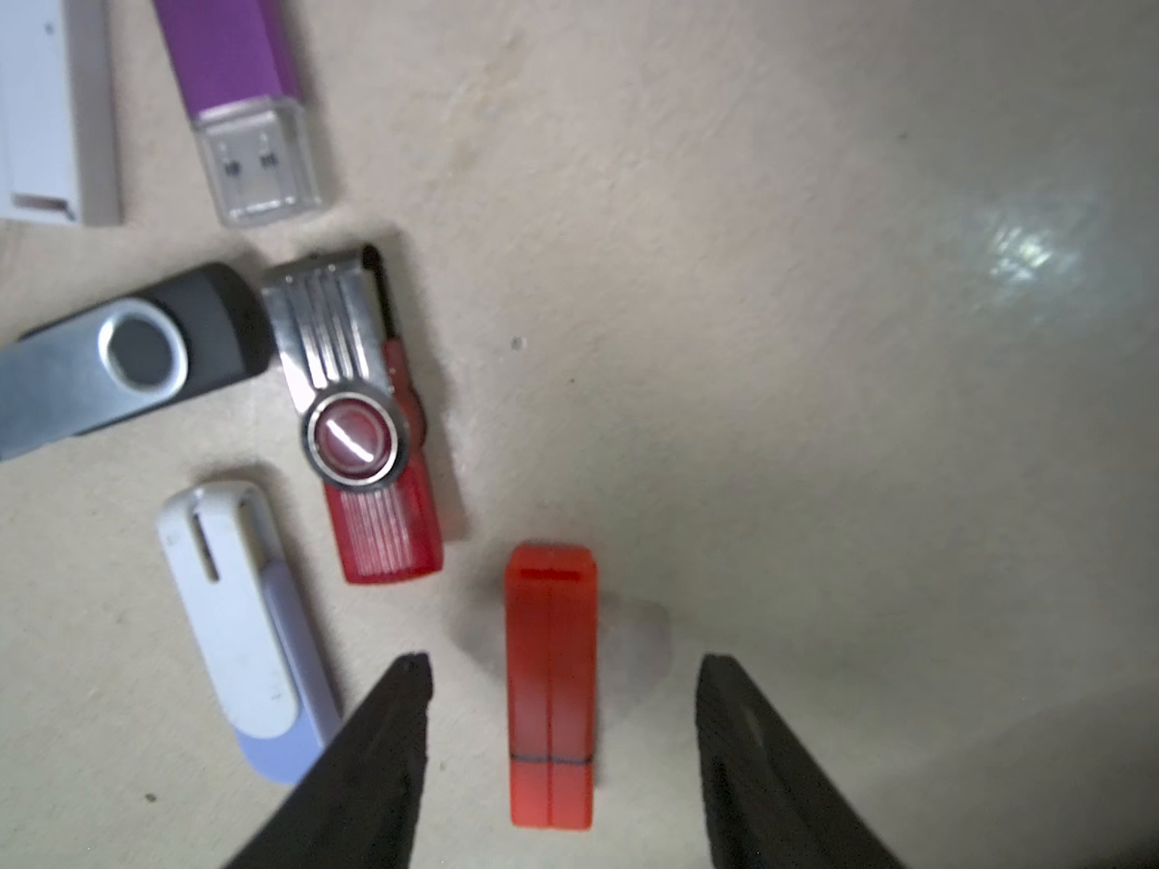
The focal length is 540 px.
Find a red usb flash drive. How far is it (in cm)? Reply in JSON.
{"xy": [549, 577], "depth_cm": 9.8}
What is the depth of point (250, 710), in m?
0.107
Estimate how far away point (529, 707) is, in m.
0.103
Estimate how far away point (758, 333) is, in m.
0.095
